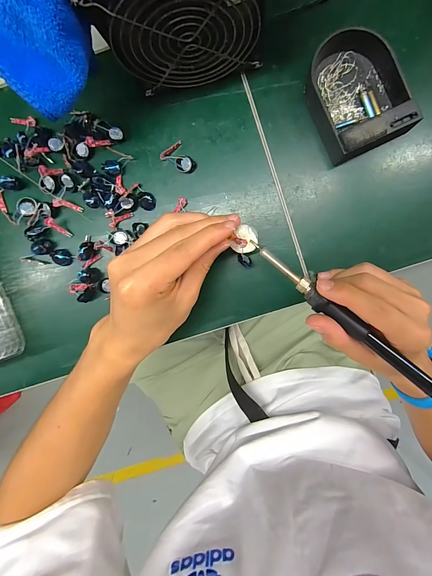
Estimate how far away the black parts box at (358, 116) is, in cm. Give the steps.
Opposite edges: (330, 36), (381, 145)
Actual span ~ 10.9 cm
Span in pixels = sqrt((381 - 330)**2 + (145 - 36)**2) = 120 px
Focal length ~ 280 px
Distance from the camera = focal length * actual span / span in pixels = 280 * 10.9 / 120 = 25.4 cm
